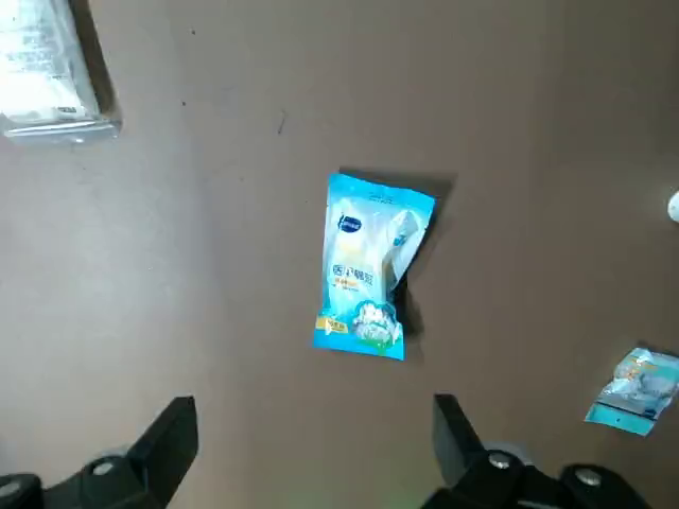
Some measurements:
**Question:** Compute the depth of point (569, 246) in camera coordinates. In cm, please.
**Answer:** 37.9 cm.

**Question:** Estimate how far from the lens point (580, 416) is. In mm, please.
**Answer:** 444 mm.

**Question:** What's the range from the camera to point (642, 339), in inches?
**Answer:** 16.1 in.

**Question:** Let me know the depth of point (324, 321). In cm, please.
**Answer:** 41.0 cm.

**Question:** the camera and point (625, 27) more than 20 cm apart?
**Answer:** Yep.

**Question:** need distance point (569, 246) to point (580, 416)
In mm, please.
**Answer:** 201 mm.

